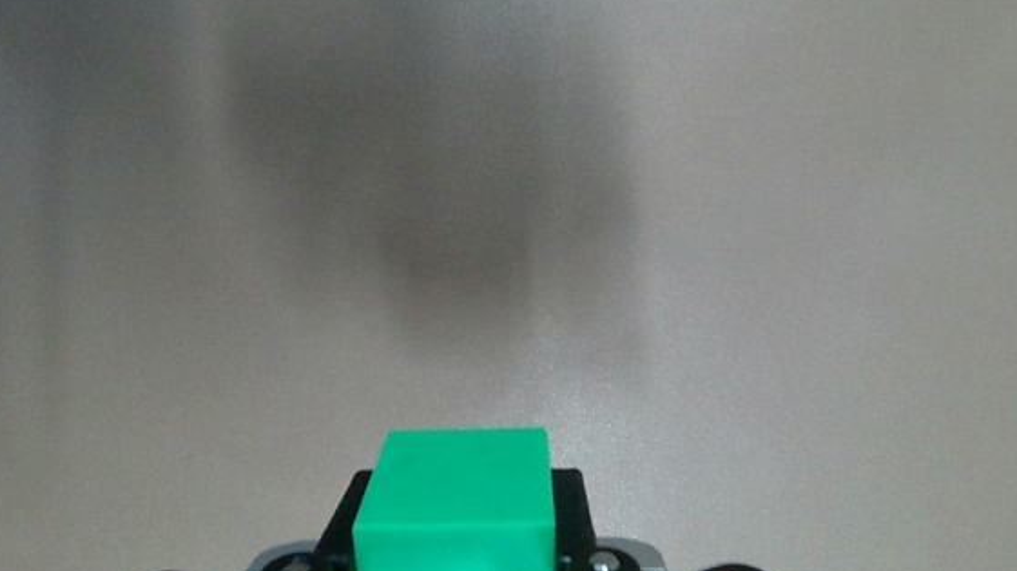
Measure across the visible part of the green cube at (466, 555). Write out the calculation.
Physical span ≈ 3.4 cm
Endpoints: (354, 555), (555, 555)
Span in pixels = 555 - 354 = 201 px
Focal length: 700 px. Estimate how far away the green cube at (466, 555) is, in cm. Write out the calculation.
Distance = focal length · physical span / span in pixels = 700 · 3.4 / 201 = 11.8 cm
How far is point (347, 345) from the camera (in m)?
0.252
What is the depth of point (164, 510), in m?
0.255
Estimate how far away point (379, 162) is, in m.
0.250
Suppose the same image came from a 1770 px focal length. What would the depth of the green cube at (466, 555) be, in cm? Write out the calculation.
Distance = focal length · physical span / span in pixels = 1770 · 3.4 / 201 = 29.9 cm
